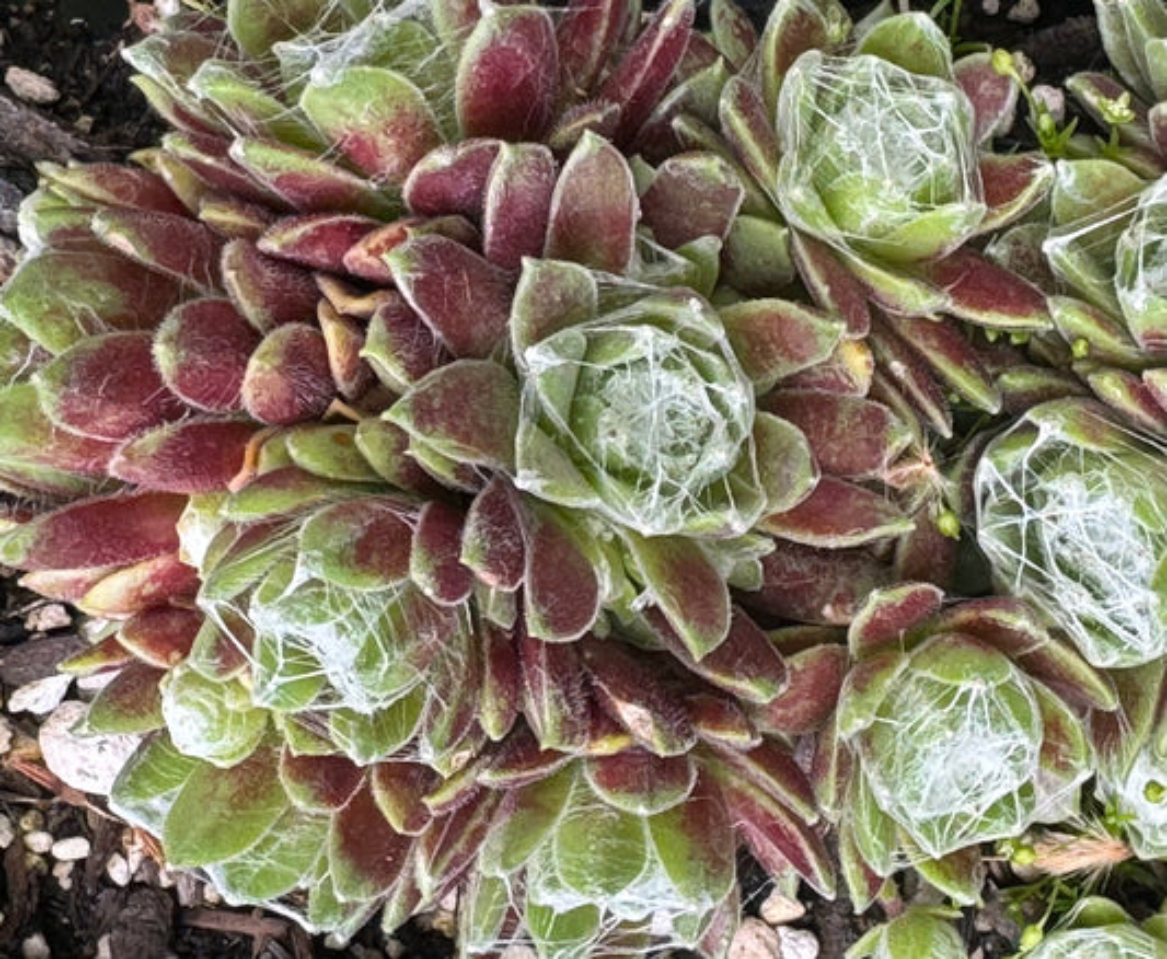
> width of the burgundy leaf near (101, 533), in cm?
0.8 centimeters
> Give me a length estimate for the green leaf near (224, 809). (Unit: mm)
18 millimeters
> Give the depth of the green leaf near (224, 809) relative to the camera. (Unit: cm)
28.6 centimeters
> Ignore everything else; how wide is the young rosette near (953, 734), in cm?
4.0 centimeters
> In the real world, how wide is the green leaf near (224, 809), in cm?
1.1 centimeters
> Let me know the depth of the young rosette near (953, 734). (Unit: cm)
27.5 centimeters
